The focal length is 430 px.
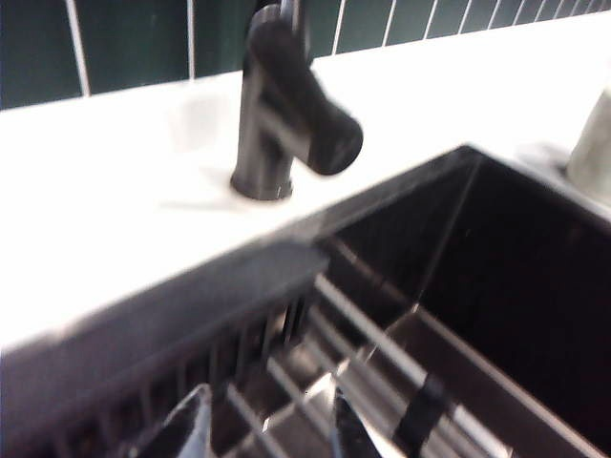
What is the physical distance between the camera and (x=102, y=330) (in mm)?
214

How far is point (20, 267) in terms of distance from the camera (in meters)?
0.241

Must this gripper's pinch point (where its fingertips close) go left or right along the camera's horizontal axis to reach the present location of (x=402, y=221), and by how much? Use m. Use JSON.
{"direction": "right", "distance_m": 0.088}

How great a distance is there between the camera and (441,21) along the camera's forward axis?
1.693ft

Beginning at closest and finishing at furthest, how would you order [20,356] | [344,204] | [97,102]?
[20,356] < [97,102] < [344,204]

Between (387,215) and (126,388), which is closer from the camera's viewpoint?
(126,388)

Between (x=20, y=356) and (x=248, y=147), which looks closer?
(x=20, y=356)

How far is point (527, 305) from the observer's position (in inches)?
17.20

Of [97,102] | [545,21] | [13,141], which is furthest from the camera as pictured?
[545,21]

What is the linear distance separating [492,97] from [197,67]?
1.326ft

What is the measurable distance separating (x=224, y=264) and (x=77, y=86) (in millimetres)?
148

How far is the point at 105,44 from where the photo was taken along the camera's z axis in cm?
27.3

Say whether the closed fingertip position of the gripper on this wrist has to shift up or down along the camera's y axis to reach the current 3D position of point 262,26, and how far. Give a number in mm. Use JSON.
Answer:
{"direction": "up", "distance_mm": 122}

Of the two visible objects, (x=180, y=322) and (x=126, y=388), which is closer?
(x=126, y=388)

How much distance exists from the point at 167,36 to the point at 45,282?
178 mm

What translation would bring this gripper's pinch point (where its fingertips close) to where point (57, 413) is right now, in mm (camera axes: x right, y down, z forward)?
(-98, 39, 88)

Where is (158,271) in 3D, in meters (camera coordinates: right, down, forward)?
(-0.091, 0.024, 0.254)

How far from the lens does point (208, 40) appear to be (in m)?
0.320

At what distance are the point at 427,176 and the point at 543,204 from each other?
11.2 centimetres

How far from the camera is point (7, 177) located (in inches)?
10.47

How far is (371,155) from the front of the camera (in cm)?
40.4

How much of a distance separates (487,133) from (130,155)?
36.8 cm

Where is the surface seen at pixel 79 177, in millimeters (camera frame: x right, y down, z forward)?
(-159, -36, 297)

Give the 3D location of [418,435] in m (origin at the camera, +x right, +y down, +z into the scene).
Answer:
(0.060, 0.117, 0.247)

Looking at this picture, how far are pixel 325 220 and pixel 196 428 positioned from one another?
0.779 feet

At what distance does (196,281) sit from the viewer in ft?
0.815

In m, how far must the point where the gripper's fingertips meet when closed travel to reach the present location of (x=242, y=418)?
0.194
